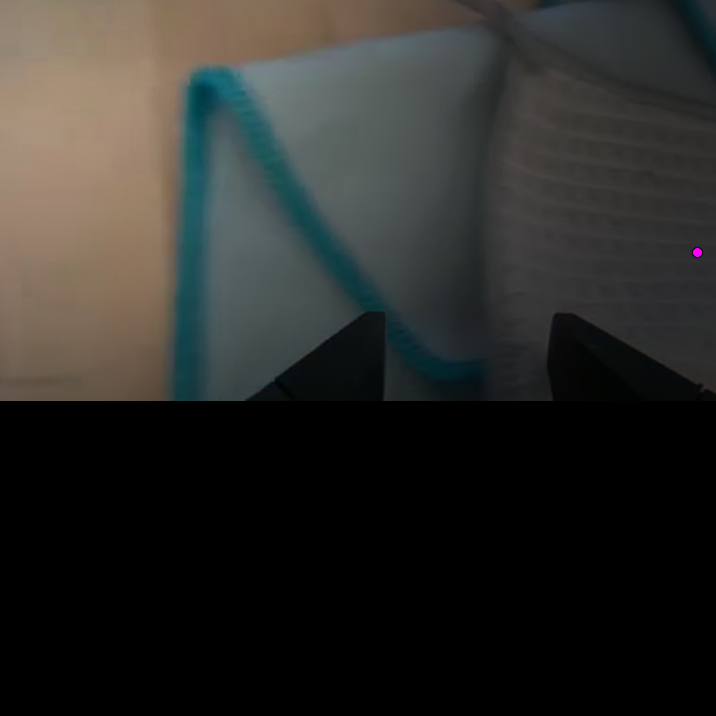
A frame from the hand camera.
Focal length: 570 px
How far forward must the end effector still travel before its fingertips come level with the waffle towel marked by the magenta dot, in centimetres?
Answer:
5.1 centimeters
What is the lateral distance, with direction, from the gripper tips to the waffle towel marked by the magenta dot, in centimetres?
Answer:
6.7 centimeters right
